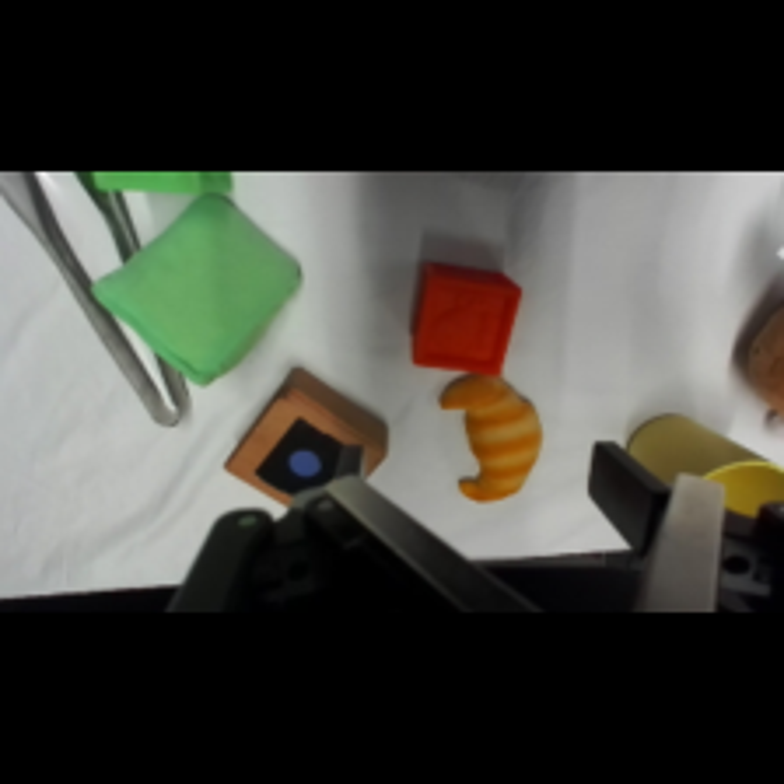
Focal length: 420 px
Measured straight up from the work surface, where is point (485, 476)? 1.9 centimeters.
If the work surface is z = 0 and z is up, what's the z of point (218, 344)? 6.0 centimeters.
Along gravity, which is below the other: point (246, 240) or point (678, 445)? Point (246, 240).
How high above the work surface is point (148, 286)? 5.6 centimeters.
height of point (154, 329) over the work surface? 6.7 centimeters.
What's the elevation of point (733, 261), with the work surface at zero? 0.0 centimeters.
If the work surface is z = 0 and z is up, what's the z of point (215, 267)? 3.7 centimeters.
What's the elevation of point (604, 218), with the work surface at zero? 0.0 centimeters.
